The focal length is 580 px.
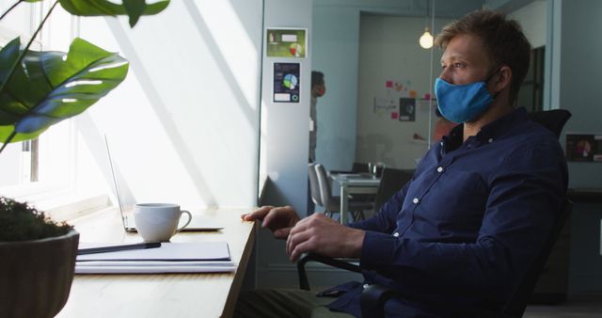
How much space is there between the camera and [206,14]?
2174 mm

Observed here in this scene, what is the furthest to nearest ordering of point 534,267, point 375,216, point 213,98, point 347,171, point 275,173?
point 347,171 → point 275,173 → point 213,98 → point 375,216 → point 534,267

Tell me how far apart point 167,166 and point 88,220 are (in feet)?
1.66

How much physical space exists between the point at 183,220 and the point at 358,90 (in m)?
3.77

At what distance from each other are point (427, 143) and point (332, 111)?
0.97 m

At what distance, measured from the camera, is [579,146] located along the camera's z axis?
4.23 metres

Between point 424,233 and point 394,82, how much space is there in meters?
3.94

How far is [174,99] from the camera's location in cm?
212

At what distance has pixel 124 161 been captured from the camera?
207cm

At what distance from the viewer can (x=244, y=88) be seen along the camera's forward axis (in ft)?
7.29

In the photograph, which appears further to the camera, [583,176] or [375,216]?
[583,176]

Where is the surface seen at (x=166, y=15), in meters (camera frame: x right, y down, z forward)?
(-0.49, -0.52, 2.11)

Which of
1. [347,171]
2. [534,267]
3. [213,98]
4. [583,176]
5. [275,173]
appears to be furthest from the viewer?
[347,171]

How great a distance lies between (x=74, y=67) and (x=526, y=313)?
3530mm

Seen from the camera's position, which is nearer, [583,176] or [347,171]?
[583,176]

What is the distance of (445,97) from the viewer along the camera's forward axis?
1.72m

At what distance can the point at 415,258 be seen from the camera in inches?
49.3

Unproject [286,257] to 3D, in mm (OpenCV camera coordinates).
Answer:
(-94, 634, 3750)

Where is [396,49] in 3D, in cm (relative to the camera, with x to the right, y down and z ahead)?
(88, -101, 535)

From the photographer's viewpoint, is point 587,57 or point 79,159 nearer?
point 79,159

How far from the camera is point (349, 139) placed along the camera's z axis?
206 inches

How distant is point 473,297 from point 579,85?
11.0 feet

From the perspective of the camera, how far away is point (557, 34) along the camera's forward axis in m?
4.23
